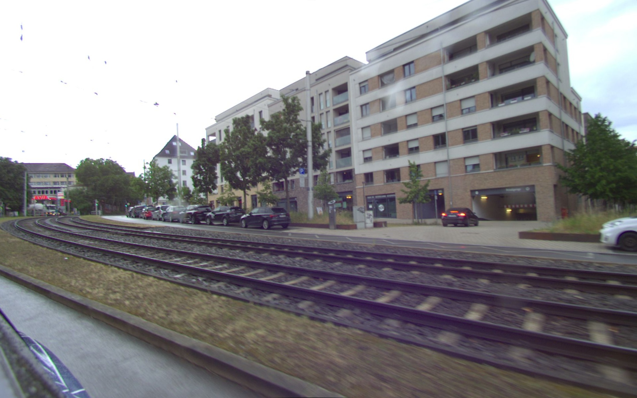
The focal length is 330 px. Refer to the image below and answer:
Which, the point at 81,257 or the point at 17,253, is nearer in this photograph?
the point at 81,257

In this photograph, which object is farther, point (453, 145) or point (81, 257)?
point (453, 145)

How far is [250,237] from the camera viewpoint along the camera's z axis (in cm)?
1558

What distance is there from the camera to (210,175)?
34977 mm

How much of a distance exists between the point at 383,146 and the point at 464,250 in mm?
30965

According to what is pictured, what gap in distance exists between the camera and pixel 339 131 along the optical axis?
47184mm

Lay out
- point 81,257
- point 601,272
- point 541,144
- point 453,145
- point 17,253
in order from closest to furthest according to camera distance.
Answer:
point 601,272
point 81,257
point 17,253
point 541,144
point 453,145

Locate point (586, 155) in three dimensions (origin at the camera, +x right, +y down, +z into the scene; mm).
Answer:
(22559, -3391, 27396)

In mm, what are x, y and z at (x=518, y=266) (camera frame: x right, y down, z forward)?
(4501, 1464, 7286)

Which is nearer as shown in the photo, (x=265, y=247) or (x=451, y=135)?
(x=265, y=247)

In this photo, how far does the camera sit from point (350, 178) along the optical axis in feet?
154

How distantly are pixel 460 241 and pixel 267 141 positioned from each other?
565 inches

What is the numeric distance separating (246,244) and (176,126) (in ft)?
116

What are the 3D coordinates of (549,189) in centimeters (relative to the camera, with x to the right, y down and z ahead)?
(1992, -66, 2791)

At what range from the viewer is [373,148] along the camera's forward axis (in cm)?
4125

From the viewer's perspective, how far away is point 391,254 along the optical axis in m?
9.07

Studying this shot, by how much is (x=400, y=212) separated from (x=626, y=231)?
28236 mm

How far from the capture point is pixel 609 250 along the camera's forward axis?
1051cm

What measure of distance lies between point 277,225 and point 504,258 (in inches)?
571

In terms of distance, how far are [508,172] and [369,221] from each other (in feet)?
55.7

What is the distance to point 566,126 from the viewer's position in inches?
1352

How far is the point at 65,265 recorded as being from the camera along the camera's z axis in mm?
7571

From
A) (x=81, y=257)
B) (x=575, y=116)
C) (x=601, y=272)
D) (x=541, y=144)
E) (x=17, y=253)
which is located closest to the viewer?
(x=601, y=272)
